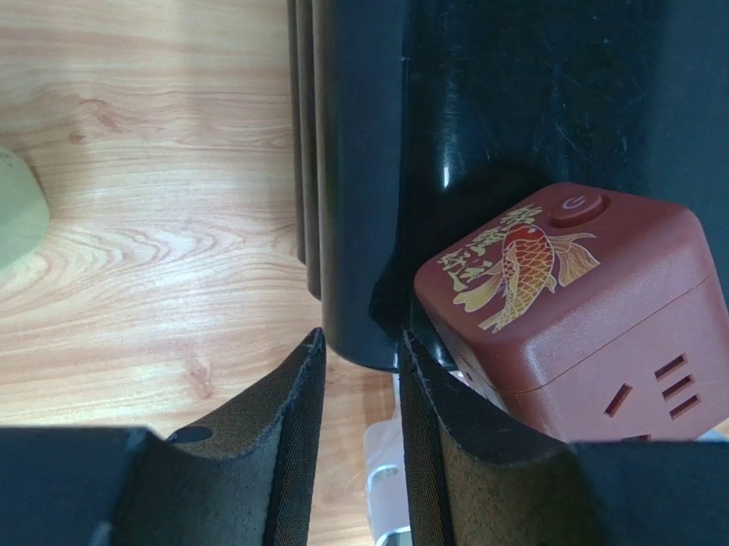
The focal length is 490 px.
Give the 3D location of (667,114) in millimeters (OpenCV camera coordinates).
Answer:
(99, -52, 159)

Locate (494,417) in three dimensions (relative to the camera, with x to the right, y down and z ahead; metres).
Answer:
(0.022, 0.025, 0.084)

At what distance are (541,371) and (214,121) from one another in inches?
10.04

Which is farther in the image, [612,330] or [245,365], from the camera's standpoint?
[245,365]

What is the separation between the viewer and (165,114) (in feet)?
0.959

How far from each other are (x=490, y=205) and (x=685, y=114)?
7.2cm

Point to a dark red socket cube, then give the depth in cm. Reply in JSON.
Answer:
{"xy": [579, 318], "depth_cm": 11.3}

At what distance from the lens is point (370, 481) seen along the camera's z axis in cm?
30.2

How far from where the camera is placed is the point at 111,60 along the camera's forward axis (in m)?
0.278

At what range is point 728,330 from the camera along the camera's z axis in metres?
0.126

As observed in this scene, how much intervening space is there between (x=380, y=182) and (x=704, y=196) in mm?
115

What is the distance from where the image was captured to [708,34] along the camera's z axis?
154mm

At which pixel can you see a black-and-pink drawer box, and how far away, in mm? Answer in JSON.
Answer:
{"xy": [557, 114], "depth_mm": 153}

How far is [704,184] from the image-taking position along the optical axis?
170 mm

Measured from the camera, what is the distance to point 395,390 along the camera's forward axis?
37.8 centimetres

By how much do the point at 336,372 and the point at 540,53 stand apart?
27.2cm

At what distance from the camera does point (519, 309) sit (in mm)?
118

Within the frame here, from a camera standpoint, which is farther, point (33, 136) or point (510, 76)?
point (33, 136)

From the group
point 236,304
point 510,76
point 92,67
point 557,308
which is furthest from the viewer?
point 236,304
